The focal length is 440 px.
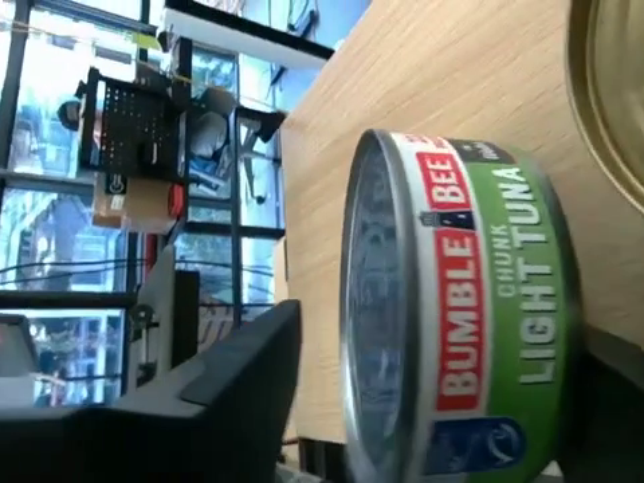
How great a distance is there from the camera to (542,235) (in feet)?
0.241

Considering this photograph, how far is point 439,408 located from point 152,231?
2243mm

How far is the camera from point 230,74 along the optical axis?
318.4cm

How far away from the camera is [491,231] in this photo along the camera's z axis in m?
0.072

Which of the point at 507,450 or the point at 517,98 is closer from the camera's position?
the point at 507,450

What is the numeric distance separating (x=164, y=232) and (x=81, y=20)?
2.072 metres

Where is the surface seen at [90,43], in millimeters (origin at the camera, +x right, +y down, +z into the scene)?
(-1620, -1396, 3243)

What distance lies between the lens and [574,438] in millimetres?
74

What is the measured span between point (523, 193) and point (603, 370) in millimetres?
33

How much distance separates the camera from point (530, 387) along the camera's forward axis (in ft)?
0.222

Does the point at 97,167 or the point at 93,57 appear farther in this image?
the point at 93,57

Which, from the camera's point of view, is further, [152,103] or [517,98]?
[152,103]

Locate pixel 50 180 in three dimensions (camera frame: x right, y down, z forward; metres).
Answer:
(-1.783, -0.404, 3.072)

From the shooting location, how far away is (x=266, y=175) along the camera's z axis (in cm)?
288.6

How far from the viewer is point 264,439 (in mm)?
80

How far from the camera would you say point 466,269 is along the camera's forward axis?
0.070 metres

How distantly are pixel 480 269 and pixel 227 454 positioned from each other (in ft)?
0.159

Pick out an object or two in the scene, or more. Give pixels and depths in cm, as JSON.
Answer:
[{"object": "green-labelled round tuna tin", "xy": [471, 309], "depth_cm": 6.8}]
